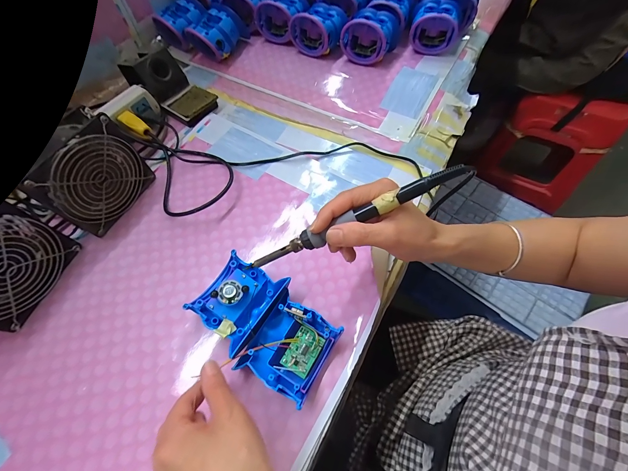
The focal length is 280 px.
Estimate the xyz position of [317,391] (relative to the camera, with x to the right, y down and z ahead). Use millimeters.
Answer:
(3, 161, 287)

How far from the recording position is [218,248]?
36.8 cm

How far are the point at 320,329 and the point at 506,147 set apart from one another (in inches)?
42.54

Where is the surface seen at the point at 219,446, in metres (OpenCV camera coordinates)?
(-0.065, 0.146, 0.193)

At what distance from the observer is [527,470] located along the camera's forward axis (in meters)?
0.17

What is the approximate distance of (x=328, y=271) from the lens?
346mm

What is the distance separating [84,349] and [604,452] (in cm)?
44.4

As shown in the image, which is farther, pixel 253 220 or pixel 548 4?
pixel 548 4

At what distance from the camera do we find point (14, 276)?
30.8 centimetres

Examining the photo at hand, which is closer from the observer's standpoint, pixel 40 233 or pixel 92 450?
pixel 92 450

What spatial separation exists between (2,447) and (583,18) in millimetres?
1372

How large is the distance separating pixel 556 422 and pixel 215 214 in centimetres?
39.1

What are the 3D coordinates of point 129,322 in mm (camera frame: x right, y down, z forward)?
(-217, 102, 326)

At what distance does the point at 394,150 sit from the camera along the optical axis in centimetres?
43.4

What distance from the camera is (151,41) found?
0.57 m

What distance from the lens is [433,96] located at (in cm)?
47.3

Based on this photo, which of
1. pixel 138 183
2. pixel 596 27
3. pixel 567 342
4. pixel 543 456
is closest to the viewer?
pixel 543 456

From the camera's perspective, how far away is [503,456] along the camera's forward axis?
0.631 feet

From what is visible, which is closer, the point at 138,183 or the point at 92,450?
the point at 92,450

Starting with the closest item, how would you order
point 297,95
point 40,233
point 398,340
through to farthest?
point 40,233 → point 398,340 → point 297,95

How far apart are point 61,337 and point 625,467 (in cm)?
48.2

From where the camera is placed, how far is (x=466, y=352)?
1.396 feet

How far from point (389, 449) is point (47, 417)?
409 millimetres
